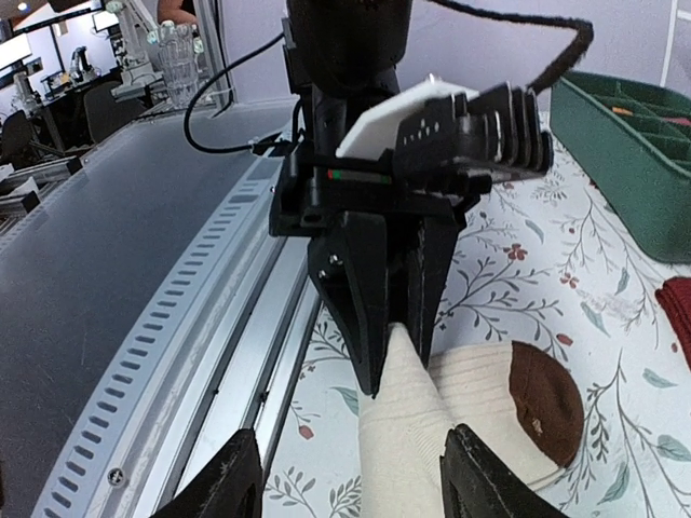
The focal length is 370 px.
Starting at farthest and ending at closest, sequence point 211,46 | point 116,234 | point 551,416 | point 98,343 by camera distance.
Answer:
point 211,46 → point 116,234 → point 98,343 → point 551,416

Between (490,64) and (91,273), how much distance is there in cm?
60.0

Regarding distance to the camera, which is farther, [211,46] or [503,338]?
[211,46]

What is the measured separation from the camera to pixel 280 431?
6.70 inches

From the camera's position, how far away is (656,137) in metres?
0.290

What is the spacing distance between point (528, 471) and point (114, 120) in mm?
1723

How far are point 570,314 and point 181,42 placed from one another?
2.786 ft

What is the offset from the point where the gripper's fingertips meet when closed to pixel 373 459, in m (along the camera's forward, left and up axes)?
(0.032, -0.008, -0.025)

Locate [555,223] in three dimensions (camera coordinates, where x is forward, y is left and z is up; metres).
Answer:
(0.274, -0.174, 0.028)

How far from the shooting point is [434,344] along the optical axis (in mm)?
201

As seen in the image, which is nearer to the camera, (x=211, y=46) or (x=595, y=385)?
(x=595, y=385)

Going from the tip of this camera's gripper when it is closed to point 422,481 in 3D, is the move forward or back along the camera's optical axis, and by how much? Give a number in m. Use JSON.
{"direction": "forward", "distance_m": 0.019}

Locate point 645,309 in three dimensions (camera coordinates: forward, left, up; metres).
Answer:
(0.194, -0.205, -0.036)

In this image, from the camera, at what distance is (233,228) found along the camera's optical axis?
12.19 inches

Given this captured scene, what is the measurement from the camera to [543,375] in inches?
6.09

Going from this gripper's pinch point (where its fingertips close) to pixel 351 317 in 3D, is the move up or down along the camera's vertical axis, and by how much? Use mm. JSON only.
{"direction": "up", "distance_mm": 22}

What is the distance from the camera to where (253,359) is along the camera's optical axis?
0.672ft

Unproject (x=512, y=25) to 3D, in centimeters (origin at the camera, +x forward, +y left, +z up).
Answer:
(44.6, -25.1, 35.3)

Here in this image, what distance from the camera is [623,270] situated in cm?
22.5

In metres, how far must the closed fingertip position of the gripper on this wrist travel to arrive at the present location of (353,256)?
0.078

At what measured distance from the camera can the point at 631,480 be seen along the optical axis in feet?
0.388

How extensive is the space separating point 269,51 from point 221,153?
0.253m

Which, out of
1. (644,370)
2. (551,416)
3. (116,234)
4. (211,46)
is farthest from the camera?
(211,46)

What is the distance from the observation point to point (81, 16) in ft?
7.913

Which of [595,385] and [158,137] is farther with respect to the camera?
[158,137]

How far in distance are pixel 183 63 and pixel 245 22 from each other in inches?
9.69

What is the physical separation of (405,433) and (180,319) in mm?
173
